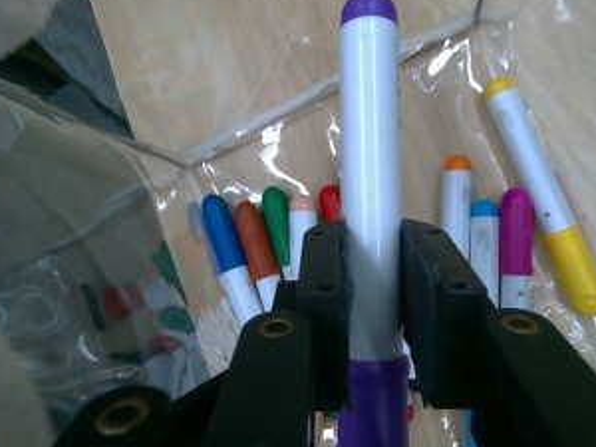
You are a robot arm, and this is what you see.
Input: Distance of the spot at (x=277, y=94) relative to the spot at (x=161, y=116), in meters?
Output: Approximately 0.08 m
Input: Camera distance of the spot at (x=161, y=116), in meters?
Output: Approximately 0.28 m
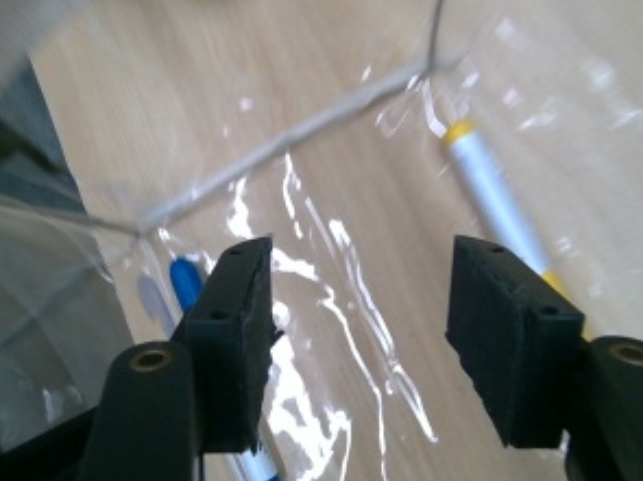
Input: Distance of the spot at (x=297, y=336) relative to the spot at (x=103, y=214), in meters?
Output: Approximately 0.14 m
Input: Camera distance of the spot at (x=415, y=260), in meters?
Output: Approximately 0.26 m
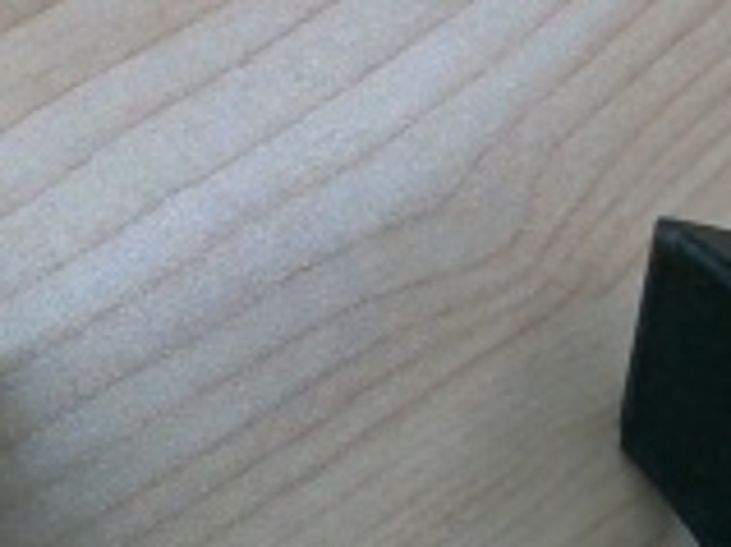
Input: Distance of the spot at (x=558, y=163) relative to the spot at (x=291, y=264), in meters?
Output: Approximately 0.03 m
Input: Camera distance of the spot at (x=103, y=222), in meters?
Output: Approximately 0.11 m
